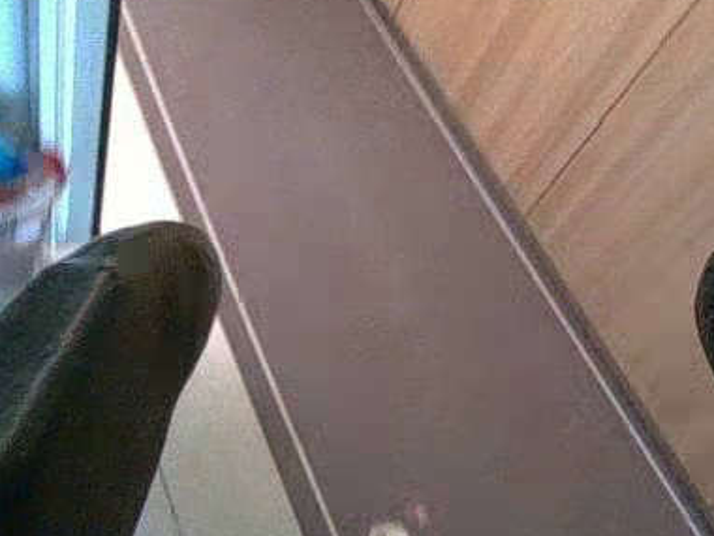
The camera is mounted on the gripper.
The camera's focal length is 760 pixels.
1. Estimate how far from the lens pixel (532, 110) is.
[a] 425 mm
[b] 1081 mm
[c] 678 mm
[b] 1081 mm
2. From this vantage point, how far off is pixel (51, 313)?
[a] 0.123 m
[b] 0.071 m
[b] 0.071 m
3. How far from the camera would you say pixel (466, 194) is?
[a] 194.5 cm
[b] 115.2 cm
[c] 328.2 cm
[b] 115.2 cm
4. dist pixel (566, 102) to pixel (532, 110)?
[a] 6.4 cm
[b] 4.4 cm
[a] 6.4 cm
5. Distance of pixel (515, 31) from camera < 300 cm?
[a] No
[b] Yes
[b] Yes
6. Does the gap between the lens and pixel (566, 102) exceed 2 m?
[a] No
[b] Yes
[a] No
